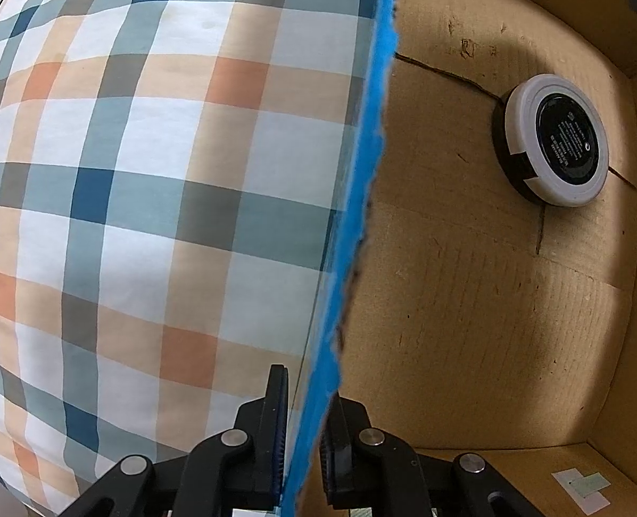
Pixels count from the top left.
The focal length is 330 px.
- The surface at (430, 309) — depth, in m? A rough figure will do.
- I'd estimate 0.16 metres.
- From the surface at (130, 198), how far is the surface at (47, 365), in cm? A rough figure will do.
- 13 centimetres or so.
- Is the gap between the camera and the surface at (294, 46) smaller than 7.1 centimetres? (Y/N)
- N
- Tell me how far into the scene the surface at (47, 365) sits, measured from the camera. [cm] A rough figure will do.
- Its depth is about 15 centimetres.
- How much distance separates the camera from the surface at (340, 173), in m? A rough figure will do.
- Approximately 0.16 metres.
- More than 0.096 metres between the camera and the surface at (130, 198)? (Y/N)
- Y
